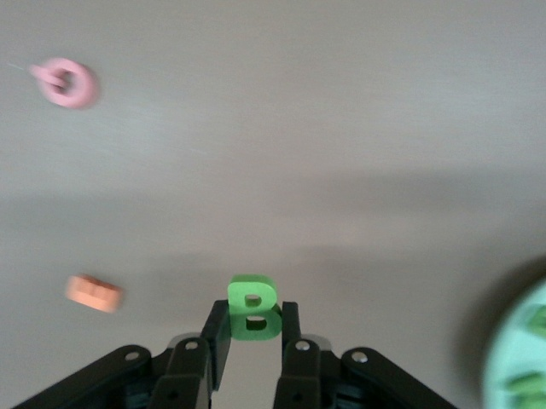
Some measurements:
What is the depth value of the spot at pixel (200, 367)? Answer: 10.4 cm from the camera.
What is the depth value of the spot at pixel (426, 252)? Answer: 25.7 cm from the camera.
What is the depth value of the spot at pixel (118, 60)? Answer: 23.8 cm from the camera.
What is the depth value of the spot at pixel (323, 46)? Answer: 23.5 cm from the camera.
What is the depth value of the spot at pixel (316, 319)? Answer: 26.7 cm from the camera.
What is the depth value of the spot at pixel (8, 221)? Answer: 25.8 cm from the camera.
